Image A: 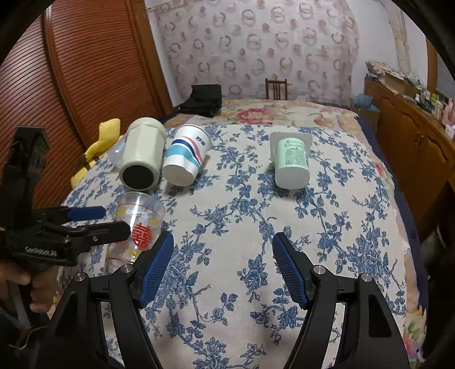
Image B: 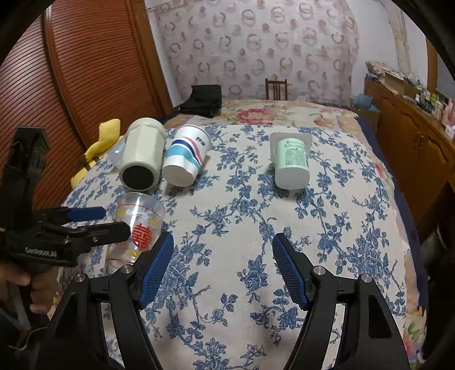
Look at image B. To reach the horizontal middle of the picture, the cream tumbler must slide right.
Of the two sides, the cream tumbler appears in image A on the left.
